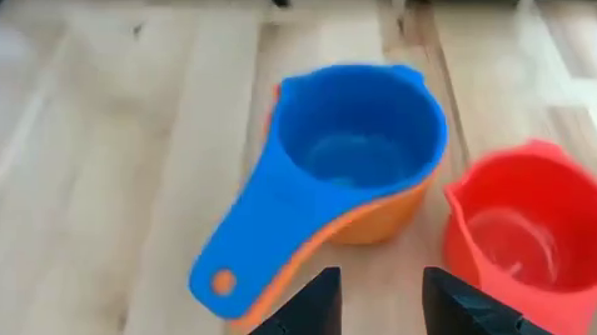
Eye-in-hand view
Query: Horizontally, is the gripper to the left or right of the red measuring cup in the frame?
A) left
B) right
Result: A)
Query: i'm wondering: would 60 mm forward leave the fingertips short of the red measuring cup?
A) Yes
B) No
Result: A)
